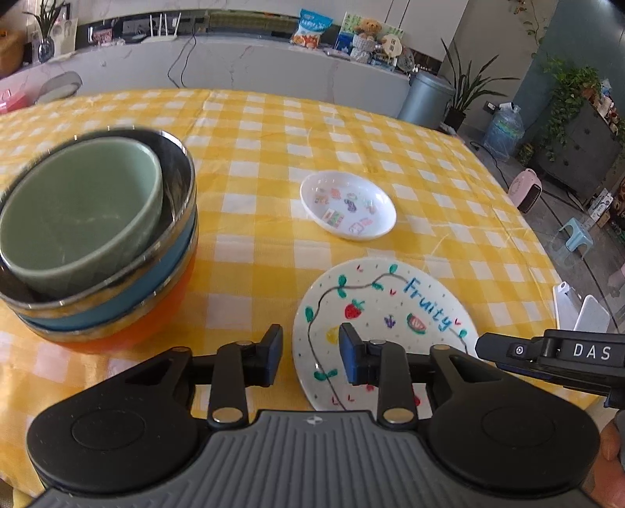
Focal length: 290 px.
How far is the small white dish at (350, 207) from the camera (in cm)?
28.1
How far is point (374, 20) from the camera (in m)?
1.29
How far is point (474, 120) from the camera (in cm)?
189.5
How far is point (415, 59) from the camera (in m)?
1.52
